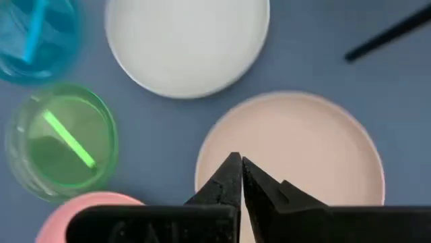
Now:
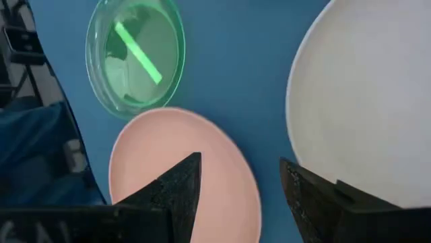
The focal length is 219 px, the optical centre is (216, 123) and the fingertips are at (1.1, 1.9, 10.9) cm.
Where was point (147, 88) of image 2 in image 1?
[80, 173]
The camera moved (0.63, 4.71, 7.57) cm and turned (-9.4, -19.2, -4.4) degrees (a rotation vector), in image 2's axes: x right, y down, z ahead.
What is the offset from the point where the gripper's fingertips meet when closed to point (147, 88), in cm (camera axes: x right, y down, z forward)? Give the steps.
Match in image 1: (80, 173)
Lens distortion: small
Corrected for the turn = (80, 173) rotated by (9.4, 19.2, 4.4) degrees = (167, 126)
Shift in y = 126 − 88 = 38 px
Pixels from centre = 126 − 123 = 3 px
Depth = (focal length × move down − pixels from centre × move ahead) / shift = (219 × 4.71 − 3 × 7.57) / 38 = (1031.49 − 22.71) / 38 = 1008.78 / 38 = 26.5 cm
Right of the camera = (x − centre x) × depth / focal length = (147 − 216) × 26.5 / 219 = -8.3 cm
Down from the camera = (y − centre y) × depth / focal length = (88 − 123) × 26.5 / 219 = -4.2 cm
From the fingertips = (right, down, depth) − fingertips = (-8.3, -4.2, 26.5) − (1.1, 1.9, 10.9) = (-9.4, -6.1, 15.6) cm
Is that point where the fingertips would close? no
